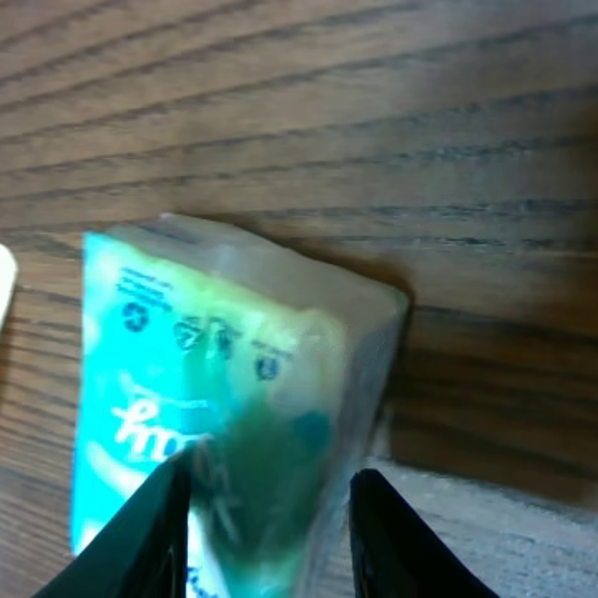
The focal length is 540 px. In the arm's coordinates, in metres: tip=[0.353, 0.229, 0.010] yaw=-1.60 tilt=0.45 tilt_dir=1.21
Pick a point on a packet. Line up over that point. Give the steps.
Packet: pixel (241, 334)
Spot straight below the gripper: (281, 494)
Error right in the picture: about -0.002 m
Error up in the picture: about 0.033 m
Picture right, in the arm's axes = (cos(yaw), sin(yaw)) = (cos(-1.60), sin(-1.60)) = (-0.029, -1.000)
Picture up, in the arm's axes = (-sin(yaw), cos(yaw)) = (1.000, -0.029)
Move = error right * picture right + error up * picture up = -0.002 * (-0.029, -1.000) + 0.033 * (1.000, -0.029) = (0.033, 0.001) m
Target = tip + move = (0.353, 0.229) + (0.033, 0.001) = (0.386, 0.230) m
Distance to move = sqrt(0.033^2 + 0.001^2) = 0.033 m
Lined up already (within 0.02 m)? 0.033 >= 0.02, so no
